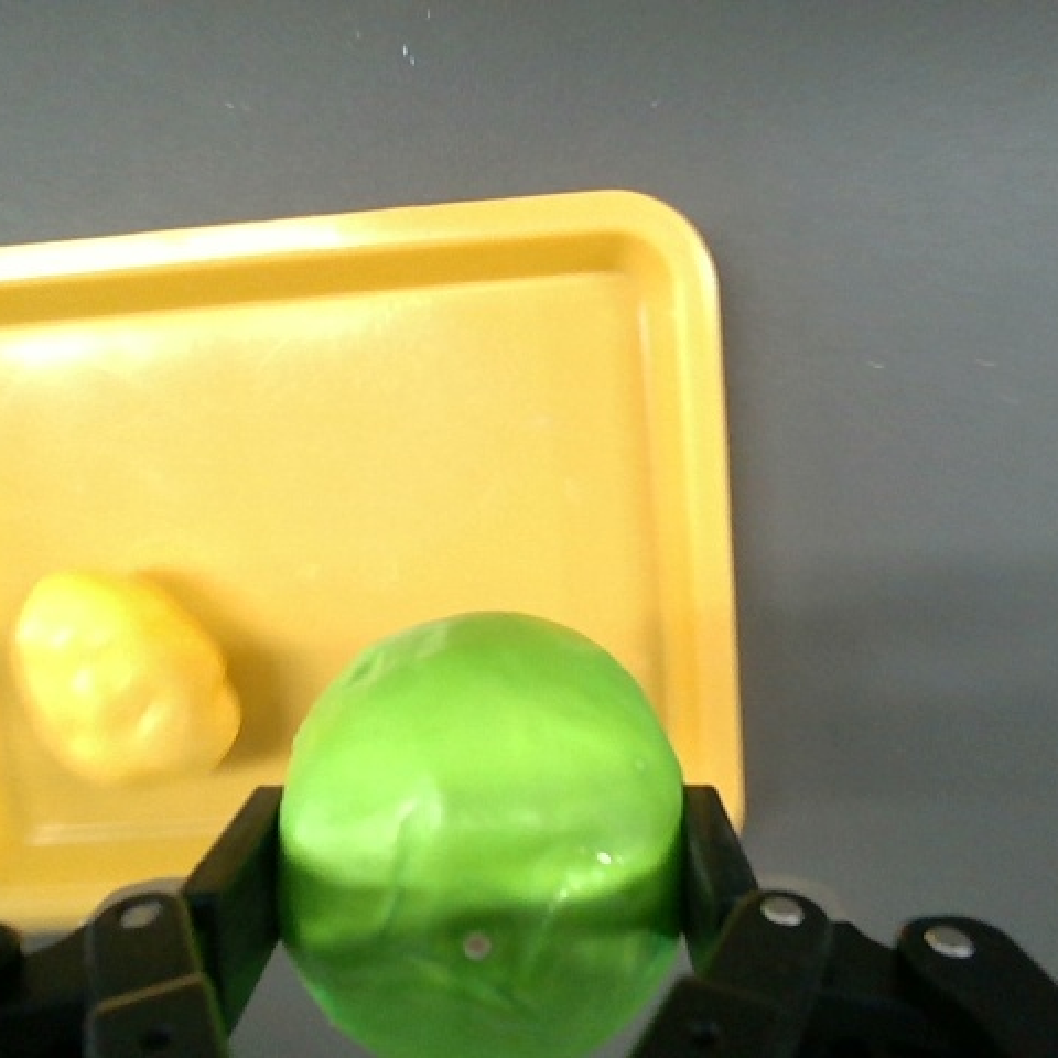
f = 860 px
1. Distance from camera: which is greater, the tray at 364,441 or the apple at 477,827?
tray
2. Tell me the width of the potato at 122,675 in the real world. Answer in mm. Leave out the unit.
70
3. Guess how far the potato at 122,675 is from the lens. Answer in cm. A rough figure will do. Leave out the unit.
28
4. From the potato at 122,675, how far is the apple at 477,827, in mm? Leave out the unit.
208
